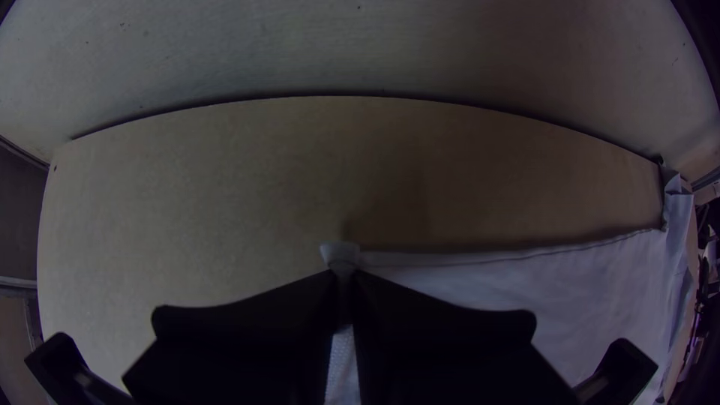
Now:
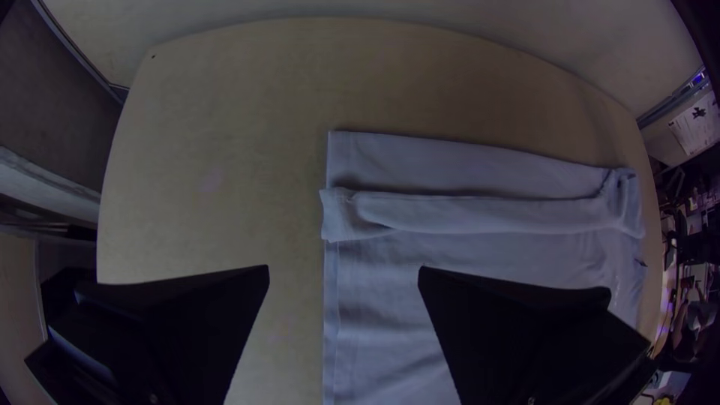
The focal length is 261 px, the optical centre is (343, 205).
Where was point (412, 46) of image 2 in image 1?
[484, 181]
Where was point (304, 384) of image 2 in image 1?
out of view
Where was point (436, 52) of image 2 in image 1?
[526, 188]
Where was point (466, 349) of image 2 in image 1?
on the gripper
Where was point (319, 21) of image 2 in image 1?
[266, 106]
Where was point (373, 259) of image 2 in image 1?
out of view
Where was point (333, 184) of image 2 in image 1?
out of view
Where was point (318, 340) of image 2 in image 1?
out of view
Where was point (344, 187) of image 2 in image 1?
out of view
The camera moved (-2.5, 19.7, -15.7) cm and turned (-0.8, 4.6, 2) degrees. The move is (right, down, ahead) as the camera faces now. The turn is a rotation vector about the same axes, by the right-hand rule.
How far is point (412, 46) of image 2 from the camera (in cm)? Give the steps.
Match in image 1: (484, 181)
Lens distortion: too large to triangulate
Depth by eye ≈ 29.5 cm
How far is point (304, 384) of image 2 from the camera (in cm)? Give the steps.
Match in image 1: out of view, so can't triangulate
Depth by eye ≈ 19.4 cm
